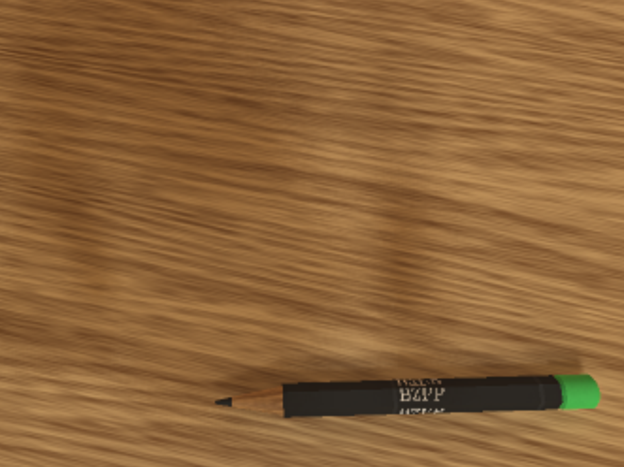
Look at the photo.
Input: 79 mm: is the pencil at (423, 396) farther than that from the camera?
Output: yes
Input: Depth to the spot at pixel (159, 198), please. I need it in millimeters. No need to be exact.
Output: 189 mm
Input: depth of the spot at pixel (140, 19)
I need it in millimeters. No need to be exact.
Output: 201 mm
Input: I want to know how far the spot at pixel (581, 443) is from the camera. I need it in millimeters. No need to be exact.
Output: 182 mm
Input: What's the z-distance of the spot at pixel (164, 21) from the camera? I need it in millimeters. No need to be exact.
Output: 202 mm
